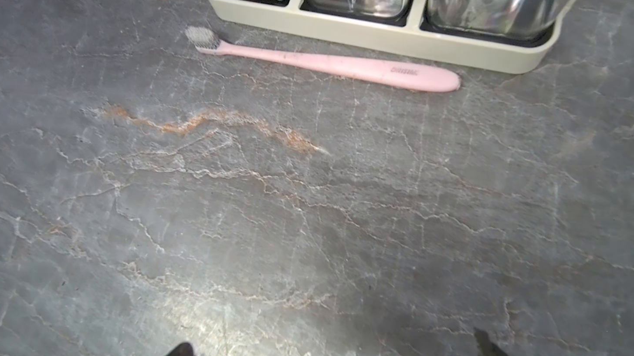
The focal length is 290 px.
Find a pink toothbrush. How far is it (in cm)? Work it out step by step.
Location: (401, 75)
Edges: (188, 38), (459, 84)
Span in pixels = sqrt((459 - 188)^2 + (84 - 38)^2) = 275 px
Actual span ≈ 18.1 cm
Distance = focal length * actual span / span in pixels = 290 * 18.1 / 275 = 19.1 cm
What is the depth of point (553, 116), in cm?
17.1
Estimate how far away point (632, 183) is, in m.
0.158
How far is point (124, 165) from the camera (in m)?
0.206
